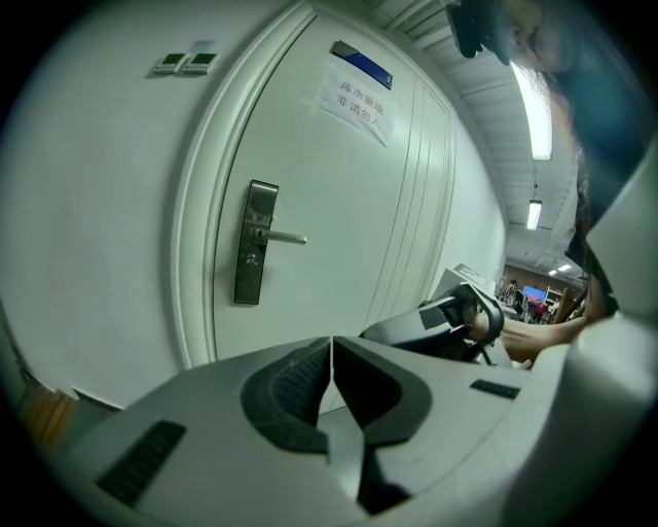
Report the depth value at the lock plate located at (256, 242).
36.8 cm

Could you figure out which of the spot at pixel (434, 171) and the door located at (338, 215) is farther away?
The spot at pixel (434, 171)

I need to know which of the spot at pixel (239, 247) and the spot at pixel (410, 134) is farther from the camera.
The spot at pixel (410, 134)

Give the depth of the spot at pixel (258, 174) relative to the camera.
34.0 cm

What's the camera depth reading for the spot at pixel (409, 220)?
60.1 cm

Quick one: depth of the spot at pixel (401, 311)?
71.8 cm

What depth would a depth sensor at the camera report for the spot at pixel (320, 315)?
51.6 cm

